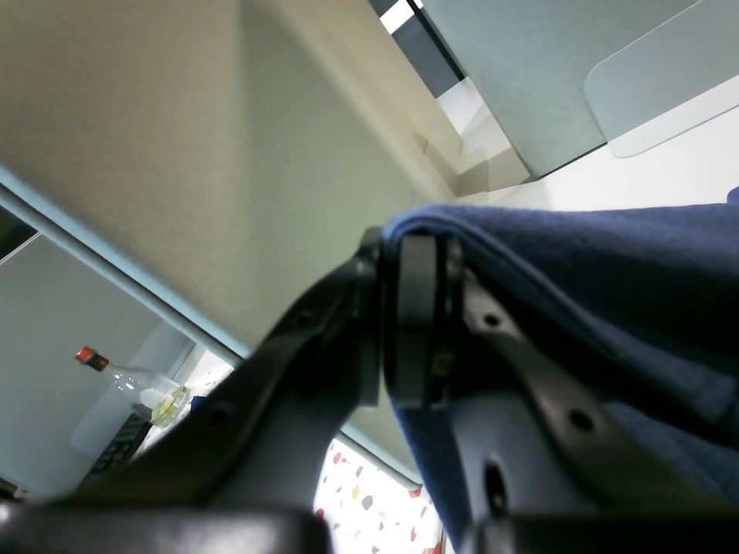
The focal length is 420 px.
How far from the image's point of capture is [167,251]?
26.1 centimetres

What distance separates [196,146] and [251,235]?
0.236 ft

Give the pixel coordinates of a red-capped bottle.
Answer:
(131, 381)

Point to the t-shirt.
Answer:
[679,268]

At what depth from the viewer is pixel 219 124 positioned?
0.335 meters

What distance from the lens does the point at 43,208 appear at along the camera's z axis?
228mm

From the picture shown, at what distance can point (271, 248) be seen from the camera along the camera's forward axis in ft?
1.074

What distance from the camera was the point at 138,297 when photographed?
256 millimetres

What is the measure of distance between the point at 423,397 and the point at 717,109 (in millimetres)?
512

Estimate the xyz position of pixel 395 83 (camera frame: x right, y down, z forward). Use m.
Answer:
(0.044, -0.316, 0.685)

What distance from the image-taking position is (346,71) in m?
0.554

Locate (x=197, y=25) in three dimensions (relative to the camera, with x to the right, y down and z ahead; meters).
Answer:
(-0.141, -0.208, 0.360)

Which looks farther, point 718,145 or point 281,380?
point 718,145

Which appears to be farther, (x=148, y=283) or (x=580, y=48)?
(x=580, y=48)

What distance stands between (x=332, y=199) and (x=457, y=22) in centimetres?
25.6

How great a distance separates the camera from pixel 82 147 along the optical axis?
0.248 m

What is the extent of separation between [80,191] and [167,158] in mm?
63

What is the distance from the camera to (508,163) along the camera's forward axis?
0.679m

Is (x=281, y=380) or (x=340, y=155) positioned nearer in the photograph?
(x=281, y=380)
